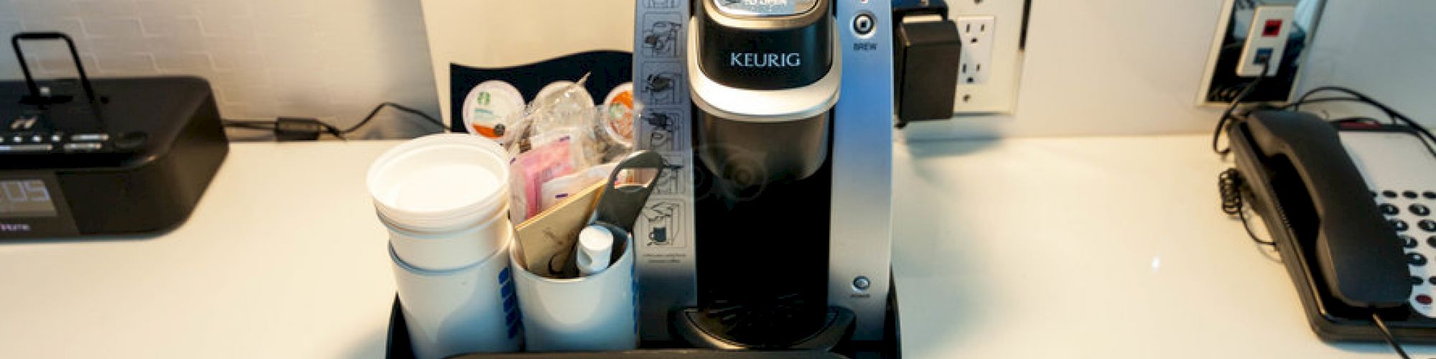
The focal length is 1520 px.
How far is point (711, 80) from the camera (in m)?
0.90
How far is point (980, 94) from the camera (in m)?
1.32
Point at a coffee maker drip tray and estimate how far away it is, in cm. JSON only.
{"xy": [762, 327], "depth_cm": 102.4}
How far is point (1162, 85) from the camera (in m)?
1.32
